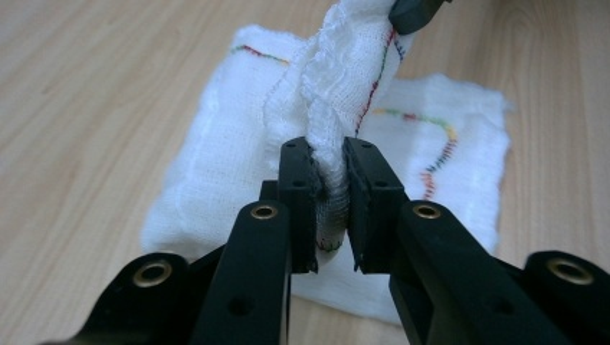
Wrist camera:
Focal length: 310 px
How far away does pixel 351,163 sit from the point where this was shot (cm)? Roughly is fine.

around 9 cm

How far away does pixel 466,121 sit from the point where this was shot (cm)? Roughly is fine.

around 18 cm

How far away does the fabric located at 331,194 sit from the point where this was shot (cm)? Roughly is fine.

around 9 cm

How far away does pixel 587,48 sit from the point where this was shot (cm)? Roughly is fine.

around 20 cm

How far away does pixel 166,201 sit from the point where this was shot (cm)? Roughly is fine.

around 16 cm

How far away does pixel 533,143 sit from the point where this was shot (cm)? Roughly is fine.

around 17 cm

